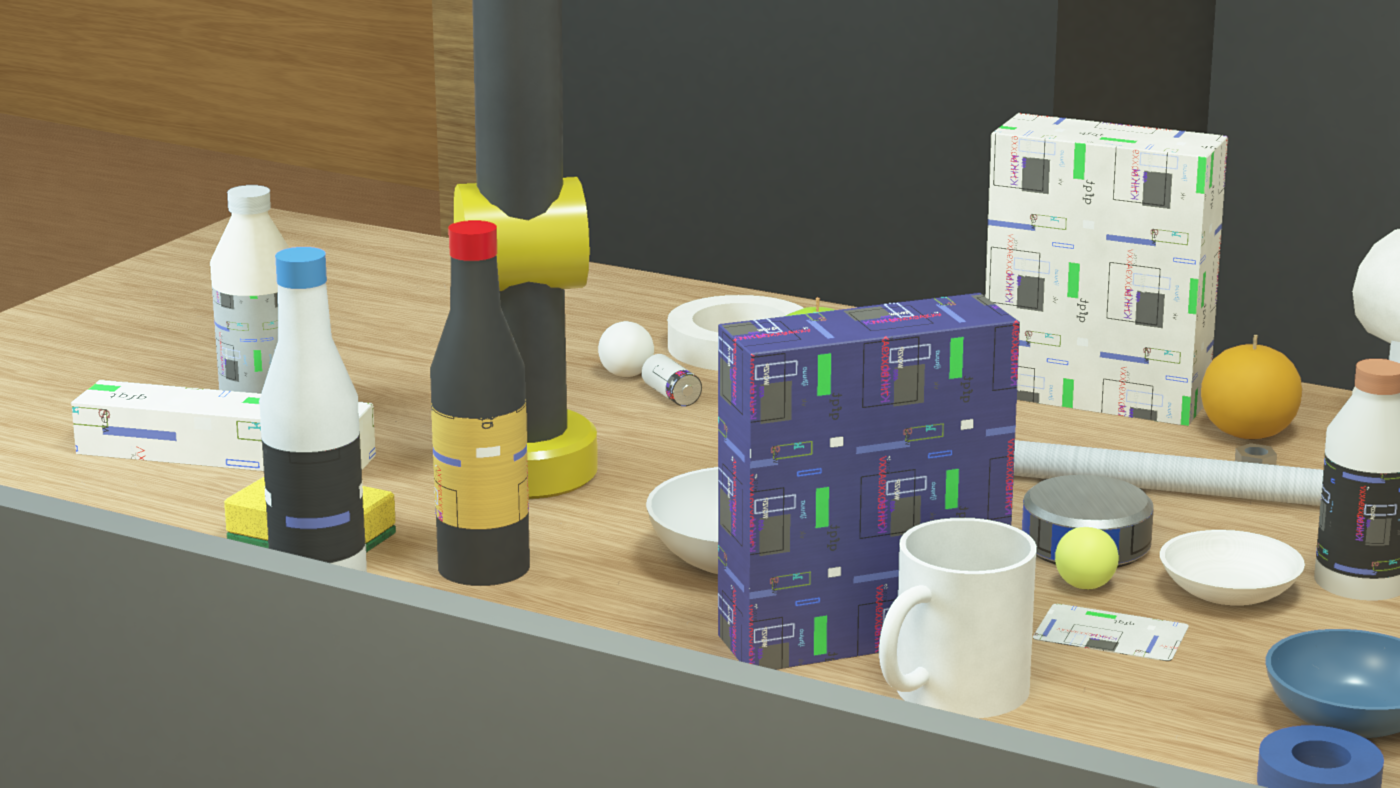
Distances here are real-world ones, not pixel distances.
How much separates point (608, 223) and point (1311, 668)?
1.42m

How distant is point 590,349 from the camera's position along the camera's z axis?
7.012 feet

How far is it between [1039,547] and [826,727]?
0.65 m

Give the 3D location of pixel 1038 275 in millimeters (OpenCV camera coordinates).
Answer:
(250, -88, 1988)

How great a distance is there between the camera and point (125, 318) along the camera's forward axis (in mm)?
2210

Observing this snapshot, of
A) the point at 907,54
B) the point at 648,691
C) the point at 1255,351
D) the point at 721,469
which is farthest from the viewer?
the point at 907,54

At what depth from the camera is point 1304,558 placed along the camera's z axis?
175.8cm

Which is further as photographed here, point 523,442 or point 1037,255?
point 1037,255

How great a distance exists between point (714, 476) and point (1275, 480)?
0.38 metres

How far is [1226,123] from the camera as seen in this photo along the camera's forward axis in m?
3.02

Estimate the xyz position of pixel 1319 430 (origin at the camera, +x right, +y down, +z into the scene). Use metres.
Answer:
(0.454, 0.027, 1.970)

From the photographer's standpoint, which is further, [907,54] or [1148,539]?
[907,54]

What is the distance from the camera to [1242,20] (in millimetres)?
2976

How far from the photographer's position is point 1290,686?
1516mm

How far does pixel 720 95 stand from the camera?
275.7cm

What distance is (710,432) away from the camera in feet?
6.46

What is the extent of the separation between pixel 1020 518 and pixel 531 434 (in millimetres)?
340
